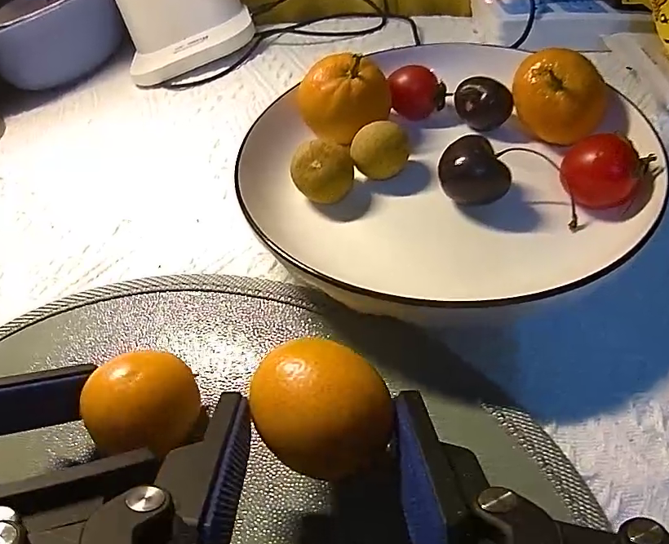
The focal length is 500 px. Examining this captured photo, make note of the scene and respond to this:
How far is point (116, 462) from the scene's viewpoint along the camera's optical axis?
0.359ft

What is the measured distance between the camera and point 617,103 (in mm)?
194

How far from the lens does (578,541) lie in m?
0.066

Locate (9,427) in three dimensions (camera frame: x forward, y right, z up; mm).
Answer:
(127, -101, -49)

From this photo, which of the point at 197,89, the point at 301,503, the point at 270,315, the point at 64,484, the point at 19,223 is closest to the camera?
the point at 64,484

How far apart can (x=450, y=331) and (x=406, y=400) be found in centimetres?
5.9

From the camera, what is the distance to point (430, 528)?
3.04 inches

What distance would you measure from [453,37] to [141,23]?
0.793 feet

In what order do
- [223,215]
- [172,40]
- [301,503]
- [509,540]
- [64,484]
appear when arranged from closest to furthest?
[509,540] < [64,484] < [301,503] < [223,215] < [172,40]

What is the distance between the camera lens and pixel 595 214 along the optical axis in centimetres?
17.8

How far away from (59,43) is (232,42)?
0.150 metres

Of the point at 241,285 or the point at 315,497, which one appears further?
the point at 241,285

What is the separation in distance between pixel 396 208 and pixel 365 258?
0.096 ft

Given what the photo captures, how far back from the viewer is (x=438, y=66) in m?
0.249

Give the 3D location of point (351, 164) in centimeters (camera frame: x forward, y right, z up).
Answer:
(20.2, 0.7, 4.4)

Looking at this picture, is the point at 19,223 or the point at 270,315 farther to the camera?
the point at 19,223

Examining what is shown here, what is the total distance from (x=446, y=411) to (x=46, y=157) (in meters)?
0.307

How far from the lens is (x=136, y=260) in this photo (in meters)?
0.216

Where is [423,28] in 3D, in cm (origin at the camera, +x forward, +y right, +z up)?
(34.2, 6.8, 18.3)

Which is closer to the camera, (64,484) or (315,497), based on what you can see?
(64,484)

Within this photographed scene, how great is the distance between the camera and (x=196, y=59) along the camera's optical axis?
1.101ft

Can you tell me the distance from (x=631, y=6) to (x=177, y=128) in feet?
1.046

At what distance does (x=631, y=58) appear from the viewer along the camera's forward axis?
0.812ft
